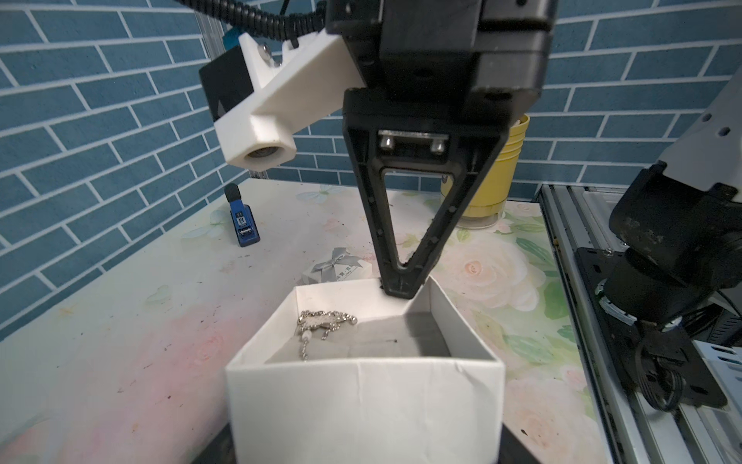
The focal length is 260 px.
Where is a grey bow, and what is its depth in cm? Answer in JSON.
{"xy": [341, 256], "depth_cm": 38.3}
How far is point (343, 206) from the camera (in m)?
0.540
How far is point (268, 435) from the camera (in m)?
0.061
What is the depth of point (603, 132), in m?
0.454
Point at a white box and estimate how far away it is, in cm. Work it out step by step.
Pixel: (351, 410)
Endpoints: (226, 370), (504, 370)
Span in pixels = 504 - 226 = 278 px
Actual span ≈ 6.4 cm
Depth = focal length * actual span / span in pixels = 260 * 6.4 / 278 = 6.0 cm
